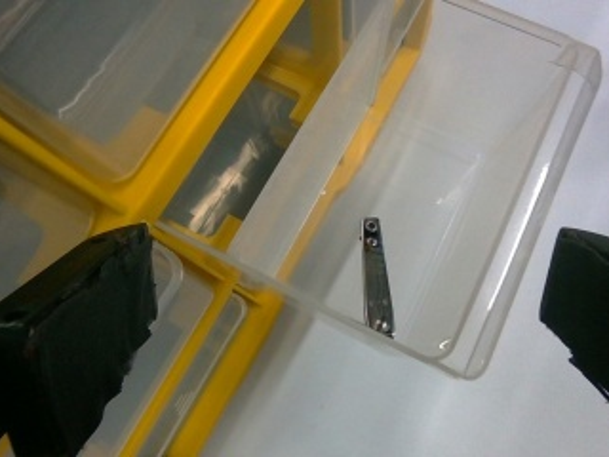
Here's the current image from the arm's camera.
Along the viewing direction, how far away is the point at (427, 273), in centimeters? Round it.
31 cm

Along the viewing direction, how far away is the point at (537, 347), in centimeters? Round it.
29 cm

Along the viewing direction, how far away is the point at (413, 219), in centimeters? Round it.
32 cm

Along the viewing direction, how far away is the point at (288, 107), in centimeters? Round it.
23 cm

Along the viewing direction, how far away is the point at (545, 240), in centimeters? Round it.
31 cm

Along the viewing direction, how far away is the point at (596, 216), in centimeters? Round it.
31 cm

